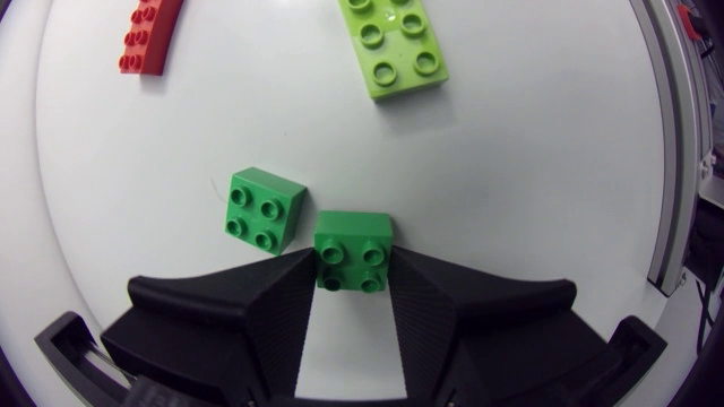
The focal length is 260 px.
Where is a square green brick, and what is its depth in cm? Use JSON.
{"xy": [353, 233], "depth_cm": 10.1}
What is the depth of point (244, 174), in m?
0.112
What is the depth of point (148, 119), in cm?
13.2
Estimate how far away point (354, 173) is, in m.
0.118
